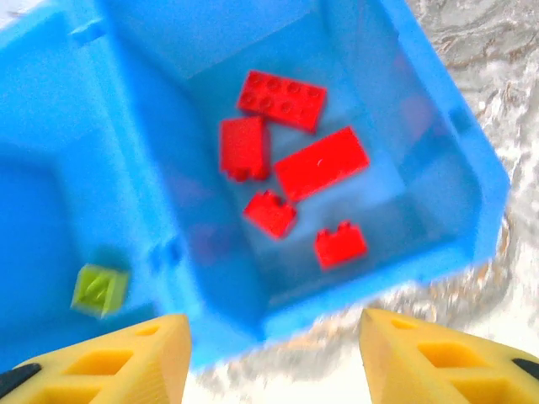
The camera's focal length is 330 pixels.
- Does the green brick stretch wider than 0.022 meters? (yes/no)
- Yes
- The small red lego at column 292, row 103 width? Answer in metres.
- About 0.03 meters
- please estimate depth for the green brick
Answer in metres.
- About 0.27 meters
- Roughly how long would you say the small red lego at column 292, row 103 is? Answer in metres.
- About 0.06 meters
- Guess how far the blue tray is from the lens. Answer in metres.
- About 0.18 meters
